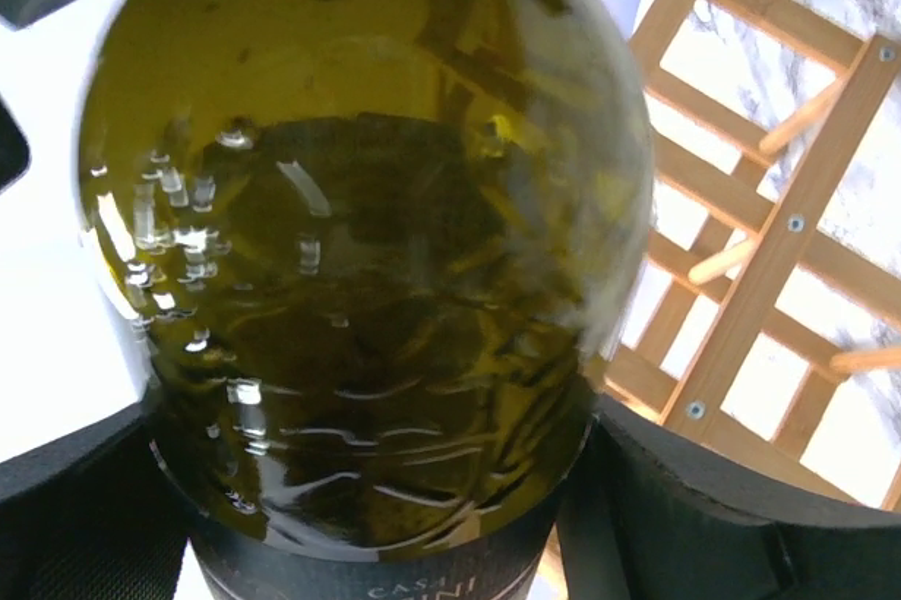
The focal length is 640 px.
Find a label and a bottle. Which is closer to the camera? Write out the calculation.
Label: at (442, 599), depth ~ 9.7 cm
Bottle: at (364, 141), depth ~ 6.8 cm
Comparison: 6.8 < 9.7
Closer to the camera: bottle
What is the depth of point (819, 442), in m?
0.445
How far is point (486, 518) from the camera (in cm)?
9.2
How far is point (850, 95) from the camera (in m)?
0.315
